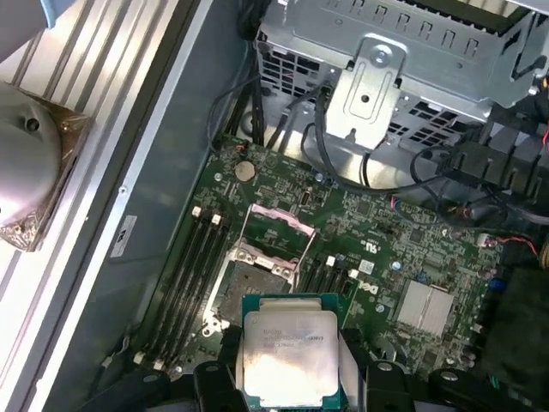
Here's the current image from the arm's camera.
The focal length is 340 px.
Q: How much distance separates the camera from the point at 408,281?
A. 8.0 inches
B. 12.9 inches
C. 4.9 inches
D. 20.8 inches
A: B
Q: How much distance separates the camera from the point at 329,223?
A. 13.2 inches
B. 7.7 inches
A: A
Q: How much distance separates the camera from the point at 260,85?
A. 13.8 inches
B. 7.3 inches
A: A
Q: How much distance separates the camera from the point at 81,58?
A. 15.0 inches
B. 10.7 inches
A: A
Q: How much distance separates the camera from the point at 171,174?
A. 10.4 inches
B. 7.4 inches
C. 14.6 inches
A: A
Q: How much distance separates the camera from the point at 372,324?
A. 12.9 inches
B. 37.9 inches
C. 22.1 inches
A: A
